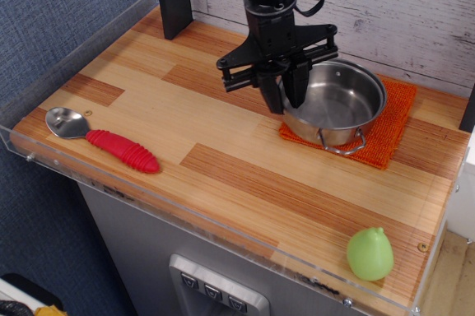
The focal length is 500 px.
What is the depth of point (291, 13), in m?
0.38
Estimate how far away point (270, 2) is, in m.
0.36
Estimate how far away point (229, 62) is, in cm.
40.1
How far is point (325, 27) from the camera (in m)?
0.41
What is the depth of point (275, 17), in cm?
37.5
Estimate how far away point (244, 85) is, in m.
0.42
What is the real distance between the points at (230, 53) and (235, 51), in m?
0.004
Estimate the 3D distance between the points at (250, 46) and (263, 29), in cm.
3.5
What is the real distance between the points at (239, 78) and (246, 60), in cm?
2.0
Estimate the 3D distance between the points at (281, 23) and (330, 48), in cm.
6.0
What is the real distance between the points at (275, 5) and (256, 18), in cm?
2.0
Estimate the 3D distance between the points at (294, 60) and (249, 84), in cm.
4.3
